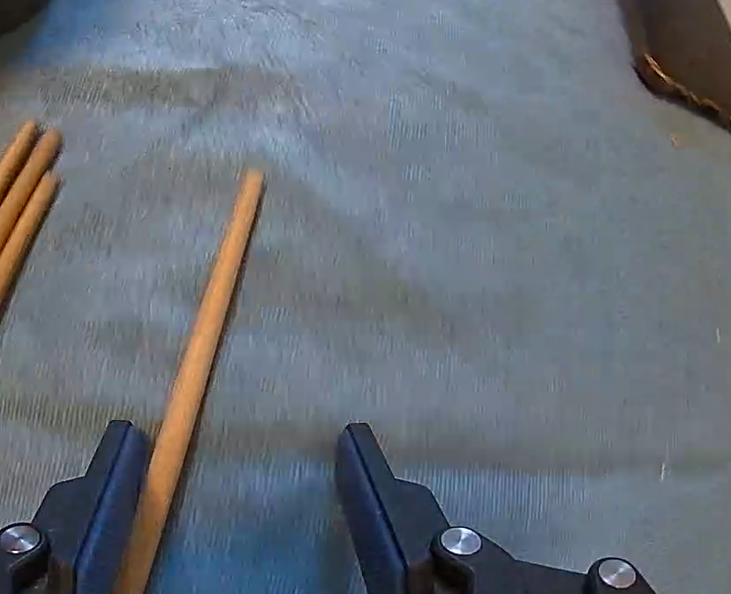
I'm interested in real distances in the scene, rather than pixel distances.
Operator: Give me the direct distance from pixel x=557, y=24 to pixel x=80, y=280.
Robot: The distance is about 19.7cm.
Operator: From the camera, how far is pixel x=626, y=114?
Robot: That's 18.4cm.
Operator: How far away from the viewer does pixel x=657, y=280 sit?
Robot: Depth: 16.5cm.
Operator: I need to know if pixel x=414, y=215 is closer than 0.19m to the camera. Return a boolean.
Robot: true
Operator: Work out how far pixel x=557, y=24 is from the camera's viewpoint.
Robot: 19.1cm from the camera.
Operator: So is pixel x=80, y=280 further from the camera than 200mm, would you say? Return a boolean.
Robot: false
